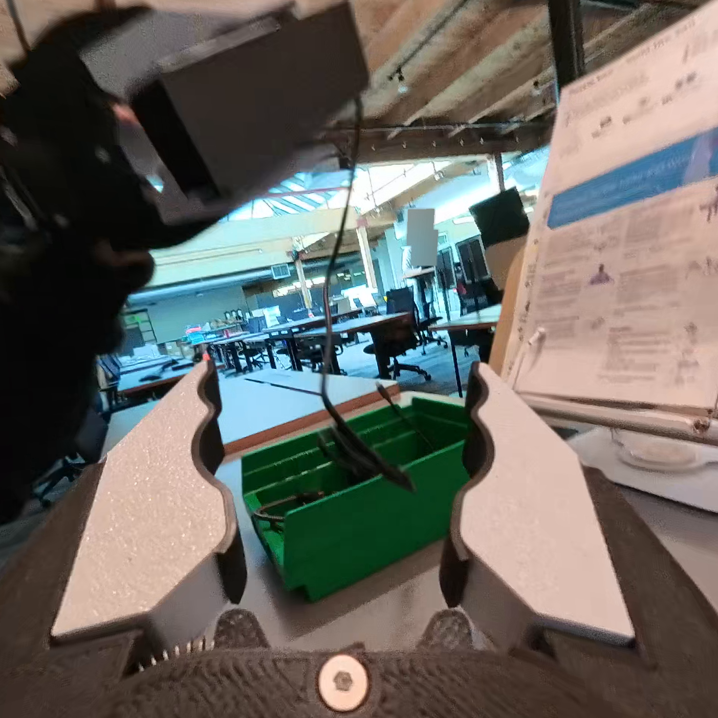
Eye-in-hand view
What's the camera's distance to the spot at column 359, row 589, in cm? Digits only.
37.8

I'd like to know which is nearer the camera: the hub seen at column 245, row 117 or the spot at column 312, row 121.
hub seen at column 245, row 117

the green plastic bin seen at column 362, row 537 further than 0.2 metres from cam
Yes

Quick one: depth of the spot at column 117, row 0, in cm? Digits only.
285.9

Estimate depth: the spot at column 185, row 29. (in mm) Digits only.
201

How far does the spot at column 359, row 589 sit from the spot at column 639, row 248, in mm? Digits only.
449

